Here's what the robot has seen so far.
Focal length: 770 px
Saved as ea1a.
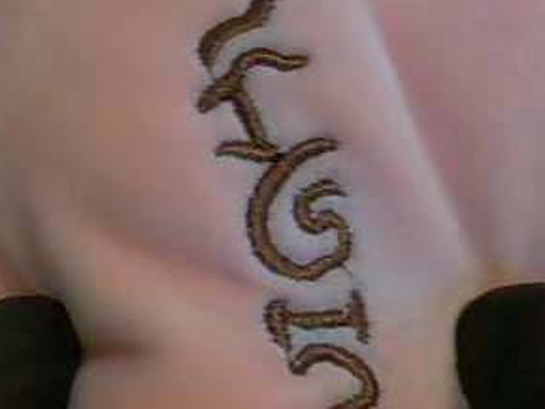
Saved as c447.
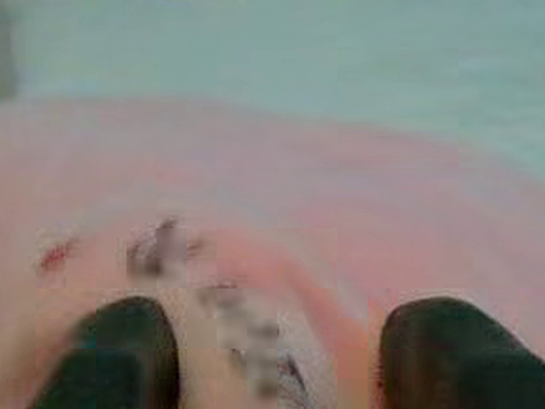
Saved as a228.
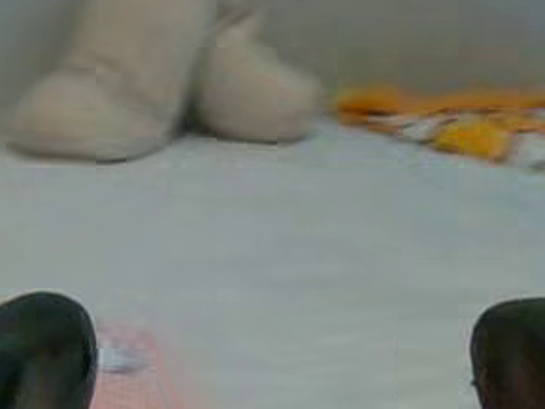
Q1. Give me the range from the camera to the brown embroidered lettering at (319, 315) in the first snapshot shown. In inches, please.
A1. 3.5 inches from the camera.

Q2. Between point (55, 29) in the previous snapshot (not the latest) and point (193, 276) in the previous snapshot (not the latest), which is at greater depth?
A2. Point (55, 29) in the previous snapshot (not the latest) is further away.

